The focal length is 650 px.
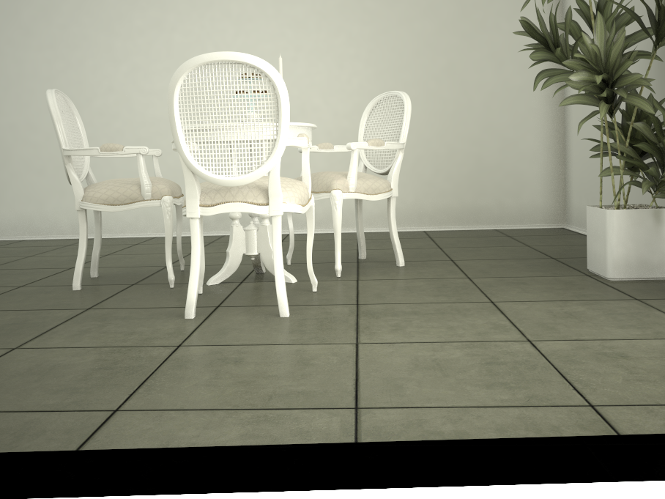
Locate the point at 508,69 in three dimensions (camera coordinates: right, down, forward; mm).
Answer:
(1549, -1572, 5562)

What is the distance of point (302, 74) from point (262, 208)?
331cm

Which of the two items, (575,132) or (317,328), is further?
(575,132)

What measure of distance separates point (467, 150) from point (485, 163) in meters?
0.19

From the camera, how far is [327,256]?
4363 mm

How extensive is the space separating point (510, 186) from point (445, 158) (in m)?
0.63

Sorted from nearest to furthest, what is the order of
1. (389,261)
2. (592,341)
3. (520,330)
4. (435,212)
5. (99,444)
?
1. (99,444)
2. (592,341)
3. (520,330)
4. (389,261)
5. (435,212)

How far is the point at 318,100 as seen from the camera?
5665 millimetres

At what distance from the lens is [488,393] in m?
1.76

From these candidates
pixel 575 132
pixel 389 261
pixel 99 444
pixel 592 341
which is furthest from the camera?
pixel 575 132

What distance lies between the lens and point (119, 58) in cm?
569

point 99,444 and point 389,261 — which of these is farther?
point 389,261

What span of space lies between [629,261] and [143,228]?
4.16 m

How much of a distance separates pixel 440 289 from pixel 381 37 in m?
3.19

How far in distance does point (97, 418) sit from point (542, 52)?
2699mm

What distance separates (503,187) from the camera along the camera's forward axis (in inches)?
225

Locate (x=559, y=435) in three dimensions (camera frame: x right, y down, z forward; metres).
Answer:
(0.51, 0.41, 1.49)

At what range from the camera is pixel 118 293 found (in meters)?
3.26

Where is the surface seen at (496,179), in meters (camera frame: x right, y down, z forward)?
(1.45, -0.62, 5.70)

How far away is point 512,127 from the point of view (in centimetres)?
563

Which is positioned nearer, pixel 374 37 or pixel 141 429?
pixel 141 429

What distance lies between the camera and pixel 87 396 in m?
1.82

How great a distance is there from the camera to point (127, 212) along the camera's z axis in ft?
19.3
